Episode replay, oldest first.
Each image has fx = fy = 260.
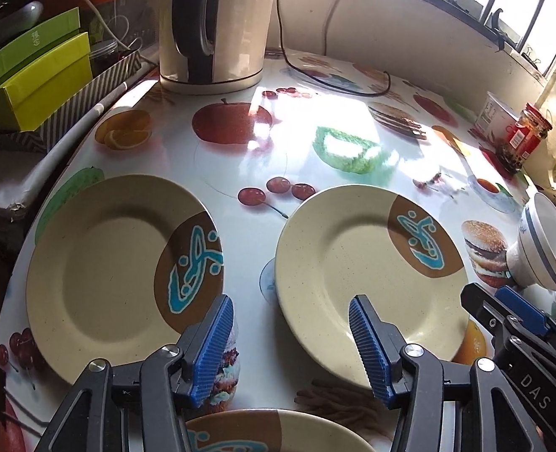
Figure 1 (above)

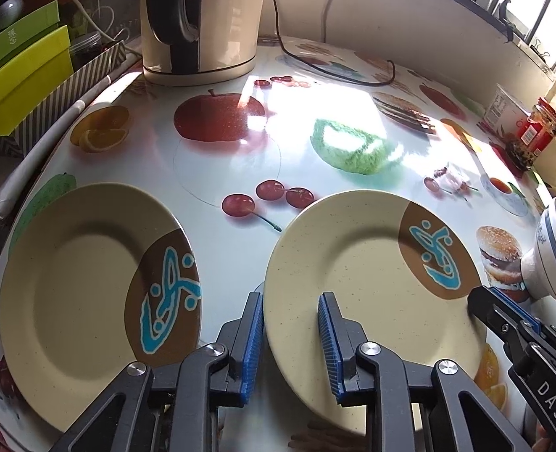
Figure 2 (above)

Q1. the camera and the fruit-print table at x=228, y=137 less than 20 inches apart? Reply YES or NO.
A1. YES

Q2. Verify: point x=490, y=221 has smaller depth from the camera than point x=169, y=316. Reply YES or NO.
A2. NO

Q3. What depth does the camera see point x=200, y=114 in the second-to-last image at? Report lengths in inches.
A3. ~9.7 inches

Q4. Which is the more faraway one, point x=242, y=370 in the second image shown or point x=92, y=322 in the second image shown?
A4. point x=92, y=322 in the second image shown

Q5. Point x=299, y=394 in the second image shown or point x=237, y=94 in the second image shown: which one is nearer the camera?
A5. point x=299, y=394 in the second image shown

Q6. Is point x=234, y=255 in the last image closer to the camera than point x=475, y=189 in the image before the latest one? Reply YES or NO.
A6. YES

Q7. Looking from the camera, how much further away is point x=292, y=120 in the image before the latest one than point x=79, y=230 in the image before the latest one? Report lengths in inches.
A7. ~4.5 inches

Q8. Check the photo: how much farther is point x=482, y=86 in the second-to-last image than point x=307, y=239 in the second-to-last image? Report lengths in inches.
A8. ~10.0 inches

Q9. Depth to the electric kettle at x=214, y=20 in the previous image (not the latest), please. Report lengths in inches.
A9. ~7.8 inches

